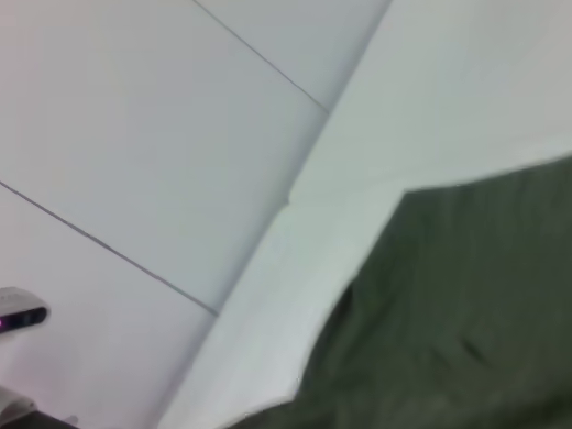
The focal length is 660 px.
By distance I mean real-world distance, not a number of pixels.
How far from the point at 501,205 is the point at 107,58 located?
2.040 ft

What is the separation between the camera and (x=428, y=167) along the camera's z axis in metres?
0.72

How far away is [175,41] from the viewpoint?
100.5 centimetres

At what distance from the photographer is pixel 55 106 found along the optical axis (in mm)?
921

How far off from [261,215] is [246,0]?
0.34 meters

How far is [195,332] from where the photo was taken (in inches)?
38.75

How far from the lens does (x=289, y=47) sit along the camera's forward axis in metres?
1.09

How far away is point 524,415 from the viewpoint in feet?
1.37

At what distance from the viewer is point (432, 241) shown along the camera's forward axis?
618mm

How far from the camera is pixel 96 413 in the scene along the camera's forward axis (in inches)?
36.11

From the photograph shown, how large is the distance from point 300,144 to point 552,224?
0.63 meters

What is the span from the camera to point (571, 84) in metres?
0.59

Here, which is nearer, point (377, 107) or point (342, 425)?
point (342, 425)

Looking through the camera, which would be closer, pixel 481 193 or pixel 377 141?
pixel 481 193

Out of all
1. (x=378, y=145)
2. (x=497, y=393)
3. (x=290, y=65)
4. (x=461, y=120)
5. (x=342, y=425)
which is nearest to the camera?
(x=497, y=393)

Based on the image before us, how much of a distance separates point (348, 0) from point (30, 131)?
569mm

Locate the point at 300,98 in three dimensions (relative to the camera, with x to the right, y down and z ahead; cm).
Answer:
(2.4, -19.1, 109.6)

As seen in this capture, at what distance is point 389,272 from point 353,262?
93 millimetres

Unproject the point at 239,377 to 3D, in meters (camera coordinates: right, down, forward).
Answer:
(-0.056, 0.198, 0.808)

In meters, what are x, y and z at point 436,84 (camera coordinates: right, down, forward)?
(0.186, -0.162, 0.827)

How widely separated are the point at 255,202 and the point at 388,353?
514mm

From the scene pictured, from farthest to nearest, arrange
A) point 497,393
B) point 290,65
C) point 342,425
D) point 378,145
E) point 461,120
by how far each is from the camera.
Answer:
point 290,65 > point 378,145 > point 461,120 > point 342,425 > point 497,393

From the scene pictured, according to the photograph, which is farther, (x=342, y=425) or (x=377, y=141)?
(x=377, y=141)
